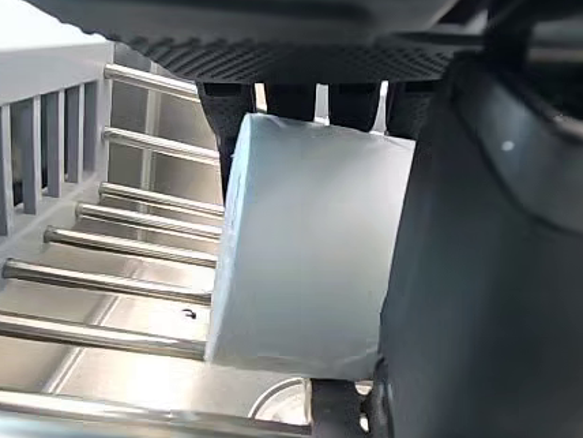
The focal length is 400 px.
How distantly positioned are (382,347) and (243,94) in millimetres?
79

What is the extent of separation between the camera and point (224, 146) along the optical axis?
0.424ft

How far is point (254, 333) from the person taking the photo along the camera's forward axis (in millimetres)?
86

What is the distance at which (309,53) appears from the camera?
6.9cm

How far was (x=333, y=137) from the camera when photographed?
8.9 centimetres

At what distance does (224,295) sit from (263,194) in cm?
2.3

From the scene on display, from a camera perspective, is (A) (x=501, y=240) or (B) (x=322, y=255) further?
(B) (x=322, y=255)

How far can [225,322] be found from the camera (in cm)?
8.6

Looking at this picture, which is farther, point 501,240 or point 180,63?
point 180,63

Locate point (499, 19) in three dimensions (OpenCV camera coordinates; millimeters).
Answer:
(26, -25, 47)

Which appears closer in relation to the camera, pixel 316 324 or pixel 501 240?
pixel 501 240

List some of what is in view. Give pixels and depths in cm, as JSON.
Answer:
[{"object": "cup", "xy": [301, 250], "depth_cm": 8.3}]

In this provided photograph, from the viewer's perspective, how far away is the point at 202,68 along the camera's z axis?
8.3cm

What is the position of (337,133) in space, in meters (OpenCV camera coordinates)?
(0.011, -0.019, 0.090)

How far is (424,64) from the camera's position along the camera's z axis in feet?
0.228

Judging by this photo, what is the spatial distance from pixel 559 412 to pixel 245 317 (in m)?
0.056

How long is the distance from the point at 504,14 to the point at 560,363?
0.042 meters

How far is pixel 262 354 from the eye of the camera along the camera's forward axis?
3.41 inches
